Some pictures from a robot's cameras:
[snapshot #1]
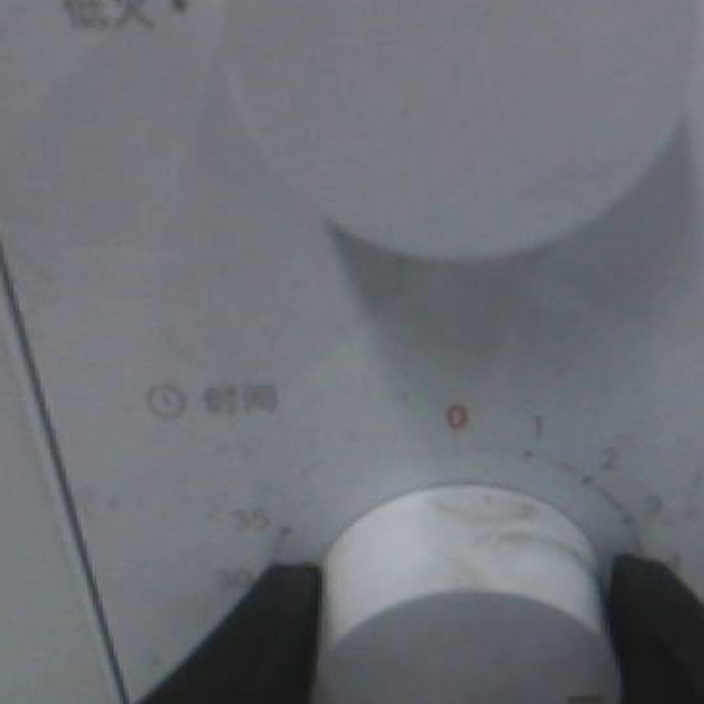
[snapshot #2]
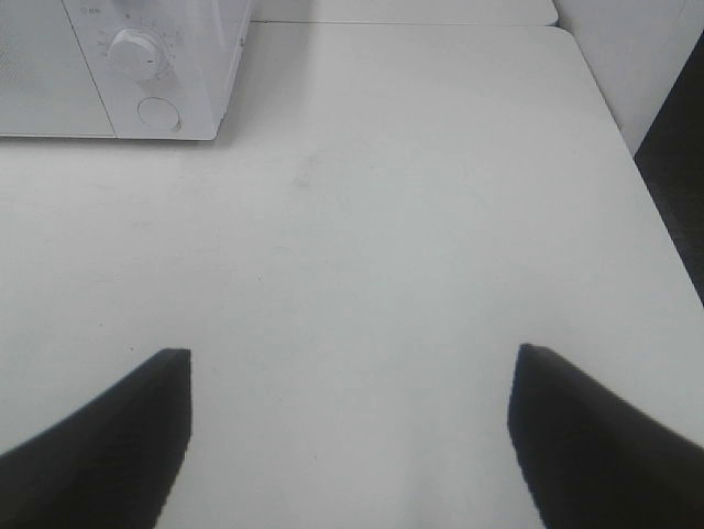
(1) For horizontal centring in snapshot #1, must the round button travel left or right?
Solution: left
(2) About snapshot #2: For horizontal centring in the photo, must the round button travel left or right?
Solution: right
